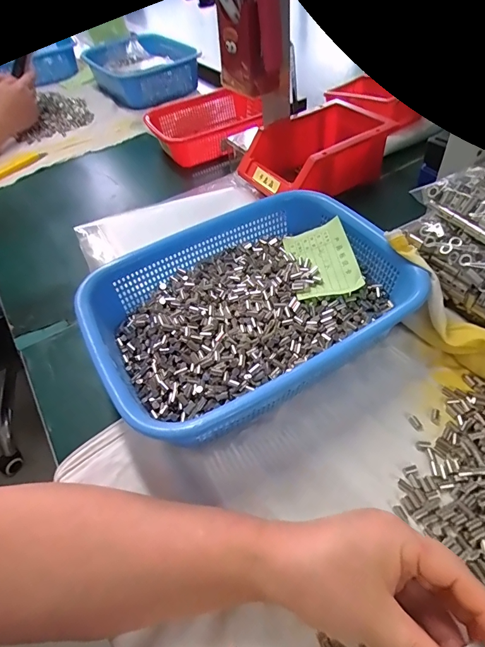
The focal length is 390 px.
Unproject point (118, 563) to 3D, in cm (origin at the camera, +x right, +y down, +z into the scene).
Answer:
(-7.2, 13.9, 22.4)

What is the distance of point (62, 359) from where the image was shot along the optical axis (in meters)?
0.395

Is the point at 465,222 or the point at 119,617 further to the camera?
the point at 465,222

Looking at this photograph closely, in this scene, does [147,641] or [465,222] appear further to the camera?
[465,222]

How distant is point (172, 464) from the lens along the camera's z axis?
1.014 feet

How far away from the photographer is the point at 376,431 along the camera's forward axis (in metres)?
0.321

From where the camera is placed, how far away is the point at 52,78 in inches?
34.94

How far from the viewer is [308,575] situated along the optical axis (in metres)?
0.207

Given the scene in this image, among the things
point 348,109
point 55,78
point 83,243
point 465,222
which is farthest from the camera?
point 55,78

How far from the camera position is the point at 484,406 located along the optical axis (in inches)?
12.65

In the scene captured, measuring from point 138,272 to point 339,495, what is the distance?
0.889 feet

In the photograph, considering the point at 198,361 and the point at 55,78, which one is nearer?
the point at 198,361

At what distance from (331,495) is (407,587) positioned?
72 millimetres

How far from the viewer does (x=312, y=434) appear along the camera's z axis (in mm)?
324

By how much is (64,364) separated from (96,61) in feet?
2.614

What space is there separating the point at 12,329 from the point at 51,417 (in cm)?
14.7

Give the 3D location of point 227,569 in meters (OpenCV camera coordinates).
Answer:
(-0.009, 0.138, 0.217)

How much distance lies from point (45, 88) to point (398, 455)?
39.35 inches

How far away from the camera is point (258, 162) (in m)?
0.540

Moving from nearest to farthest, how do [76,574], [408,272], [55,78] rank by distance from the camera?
[76,574], [408,272], [55,78]

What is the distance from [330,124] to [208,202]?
0.715ft

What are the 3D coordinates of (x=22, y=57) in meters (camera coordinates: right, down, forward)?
(-0.408, -0.493, 0.718)

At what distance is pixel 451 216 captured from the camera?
32.6 cm
